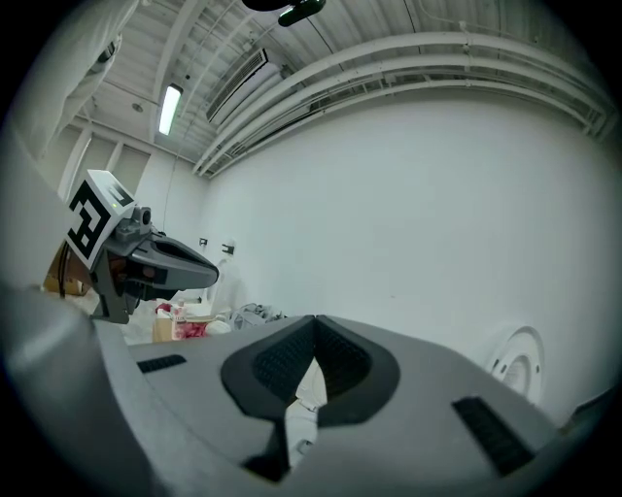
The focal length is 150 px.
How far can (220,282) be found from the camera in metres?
1.233

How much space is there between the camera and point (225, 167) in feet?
8.117

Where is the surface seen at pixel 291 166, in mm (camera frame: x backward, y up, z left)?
(-1339, 783, 234)

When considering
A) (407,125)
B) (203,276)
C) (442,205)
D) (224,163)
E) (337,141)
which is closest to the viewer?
(203,276)

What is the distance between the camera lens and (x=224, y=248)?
5.465ft

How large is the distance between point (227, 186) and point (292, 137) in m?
1.459

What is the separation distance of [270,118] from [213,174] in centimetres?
247.2

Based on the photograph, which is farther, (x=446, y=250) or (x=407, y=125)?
(x=407, y=125)

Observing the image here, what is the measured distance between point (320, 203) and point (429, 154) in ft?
2.612

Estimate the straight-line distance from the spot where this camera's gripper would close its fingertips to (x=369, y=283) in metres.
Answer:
0.733

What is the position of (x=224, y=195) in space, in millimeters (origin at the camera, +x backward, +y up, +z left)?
(-2197, 849, 1528)

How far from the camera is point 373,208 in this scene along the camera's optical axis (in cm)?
82.4

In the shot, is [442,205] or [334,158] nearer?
[442,205]

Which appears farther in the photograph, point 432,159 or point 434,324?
point 432,159

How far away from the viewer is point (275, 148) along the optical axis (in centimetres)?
160.3

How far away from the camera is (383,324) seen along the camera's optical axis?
2.187 ft

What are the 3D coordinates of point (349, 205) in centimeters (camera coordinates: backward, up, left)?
(-91.5, 26.0, -22.4)

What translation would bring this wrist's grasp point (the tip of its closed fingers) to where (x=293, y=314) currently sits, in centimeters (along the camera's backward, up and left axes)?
(-87.5, -44.6, 14.8)

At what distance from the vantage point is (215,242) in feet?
6.654

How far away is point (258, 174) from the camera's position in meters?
1.685

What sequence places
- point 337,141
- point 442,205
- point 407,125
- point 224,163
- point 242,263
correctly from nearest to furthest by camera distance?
1. point 442,205
2. point 407,125
3. point 337,141
4. point 242,263
5. point 224,163

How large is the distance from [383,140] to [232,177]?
235.1cm

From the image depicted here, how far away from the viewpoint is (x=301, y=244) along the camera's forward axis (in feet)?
3.482

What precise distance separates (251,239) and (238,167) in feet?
5.178

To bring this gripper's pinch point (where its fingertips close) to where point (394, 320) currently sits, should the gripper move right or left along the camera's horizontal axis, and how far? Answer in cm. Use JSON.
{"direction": "right", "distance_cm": 41.0}

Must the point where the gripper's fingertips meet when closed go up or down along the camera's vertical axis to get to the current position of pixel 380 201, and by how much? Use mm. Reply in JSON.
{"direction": "up", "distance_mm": 315}

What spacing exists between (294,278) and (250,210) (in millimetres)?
1040
